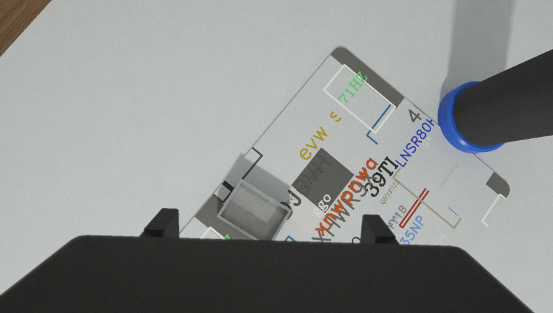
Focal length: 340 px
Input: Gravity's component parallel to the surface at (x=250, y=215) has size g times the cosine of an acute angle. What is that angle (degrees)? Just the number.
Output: 90
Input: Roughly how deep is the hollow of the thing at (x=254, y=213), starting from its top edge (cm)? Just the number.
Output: 1.9
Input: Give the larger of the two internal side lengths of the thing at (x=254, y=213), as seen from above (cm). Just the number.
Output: 6.1
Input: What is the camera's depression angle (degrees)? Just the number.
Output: 80
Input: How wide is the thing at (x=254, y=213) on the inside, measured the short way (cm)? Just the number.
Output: 4.3
